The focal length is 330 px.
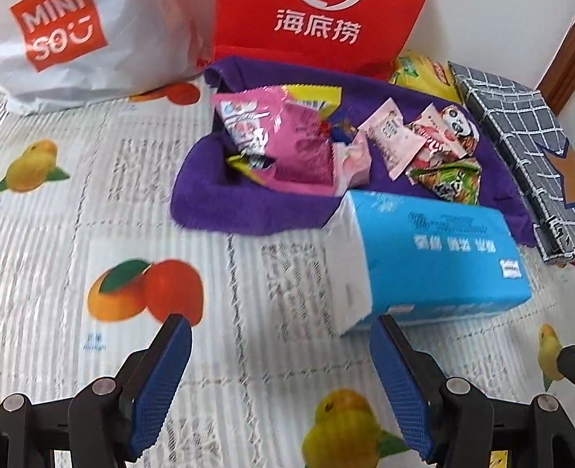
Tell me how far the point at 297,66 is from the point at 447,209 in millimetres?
239

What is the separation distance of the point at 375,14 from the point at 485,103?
198 millimetres

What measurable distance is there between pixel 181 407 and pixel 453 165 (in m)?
0.298

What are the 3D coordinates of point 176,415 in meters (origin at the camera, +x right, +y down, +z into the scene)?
(-0.066, 0.109, 0.169)

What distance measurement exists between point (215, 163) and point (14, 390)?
0.722 feet

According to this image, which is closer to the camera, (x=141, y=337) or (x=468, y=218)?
(x=141, y=337)

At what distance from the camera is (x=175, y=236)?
238mm

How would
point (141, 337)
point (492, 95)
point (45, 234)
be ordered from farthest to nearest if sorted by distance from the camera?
point (492, 95) → point (45, 234) → point (141, 337)

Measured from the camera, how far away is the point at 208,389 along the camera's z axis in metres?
0.183

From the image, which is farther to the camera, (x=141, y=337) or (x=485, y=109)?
(x=485, y=109)

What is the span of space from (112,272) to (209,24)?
35.5 cm

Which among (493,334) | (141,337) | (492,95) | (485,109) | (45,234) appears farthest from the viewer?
(492,95)

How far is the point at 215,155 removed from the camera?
24.0 cm

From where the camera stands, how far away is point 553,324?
0.266 metres

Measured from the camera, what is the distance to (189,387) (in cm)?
18.1

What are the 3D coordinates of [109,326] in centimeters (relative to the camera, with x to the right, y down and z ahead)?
(-11.6, 6.1, 19.0)

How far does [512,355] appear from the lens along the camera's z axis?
0.237m

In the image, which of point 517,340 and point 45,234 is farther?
point 517,340

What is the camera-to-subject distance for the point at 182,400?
176mm

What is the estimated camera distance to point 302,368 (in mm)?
203

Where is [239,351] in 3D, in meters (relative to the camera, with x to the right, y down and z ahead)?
(-0.030, 0.075, 0.202)

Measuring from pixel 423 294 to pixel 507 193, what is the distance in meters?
0.225

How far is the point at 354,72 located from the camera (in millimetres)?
368
